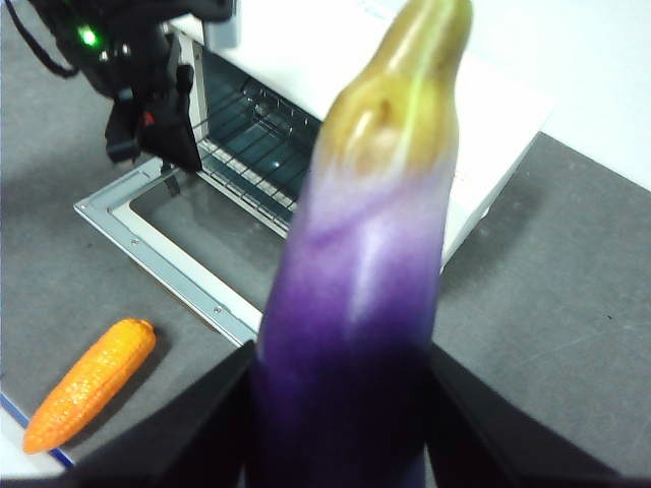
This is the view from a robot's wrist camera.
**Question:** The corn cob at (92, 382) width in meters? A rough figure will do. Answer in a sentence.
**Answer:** The width across the corn cob at (92, 382) works out to 0.05 m.

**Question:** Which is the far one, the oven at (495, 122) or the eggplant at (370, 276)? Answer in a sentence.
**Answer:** Of the oven at (495, 122) and the eggplant at (370, 276), the more remote from the camera is the oven.

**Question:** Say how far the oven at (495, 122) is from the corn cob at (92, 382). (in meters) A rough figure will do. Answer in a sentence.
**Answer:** The actual distance between the oven at (495, 122) and the corn cob at (92, 382) is close to 0.44 m.

